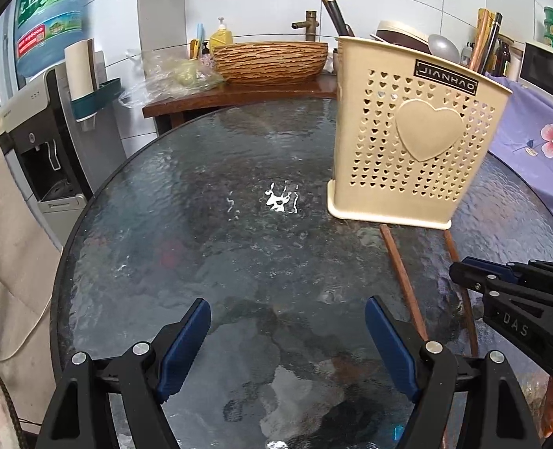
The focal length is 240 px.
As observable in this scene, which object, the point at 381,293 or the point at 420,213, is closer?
the point at 381,293

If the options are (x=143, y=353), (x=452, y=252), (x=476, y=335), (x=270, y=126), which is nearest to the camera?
(x=143, y=353)

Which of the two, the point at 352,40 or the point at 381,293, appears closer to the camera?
the point at 352,40

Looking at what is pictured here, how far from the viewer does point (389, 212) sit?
0.20 m

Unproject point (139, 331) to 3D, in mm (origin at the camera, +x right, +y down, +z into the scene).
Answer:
(-101, 76, 143)

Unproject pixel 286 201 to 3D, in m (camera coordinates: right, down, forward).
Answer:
(0.010, -0.023, 0.240)

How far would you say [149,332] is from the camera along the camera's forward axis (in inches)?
5.63

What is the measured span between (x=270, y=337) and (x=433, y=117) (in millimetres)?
189

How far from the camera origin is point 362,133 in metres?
0.16

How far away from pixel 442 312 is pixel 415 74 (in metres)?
0.17

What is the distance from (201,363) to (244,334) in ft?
0.12

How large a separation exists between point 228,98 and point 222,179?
0.46 metres

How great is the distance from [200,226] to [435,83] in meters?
0.23

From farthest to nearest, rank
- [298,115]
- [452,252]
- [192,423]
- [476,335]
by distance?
[298,115], [452,252], [476,335], [192,423]

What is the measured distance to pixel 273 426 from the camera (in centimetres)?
10.0

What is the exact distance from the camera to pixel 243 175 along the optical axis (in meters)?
0.28

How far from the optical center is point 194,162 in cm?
31.0

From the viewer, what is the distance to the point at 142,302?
0.16 metres

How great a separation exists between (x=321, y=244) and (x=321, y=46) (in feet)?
2.25

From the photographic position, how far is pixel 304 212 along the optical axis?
227mm

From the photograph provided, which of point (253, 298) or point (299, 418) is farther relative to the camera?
point (253, 298)

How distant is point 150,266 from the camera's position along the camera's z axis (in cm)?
18.5

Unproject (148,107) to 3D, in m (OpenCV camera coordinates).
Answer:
(-0.398, -0.363, 0.610)
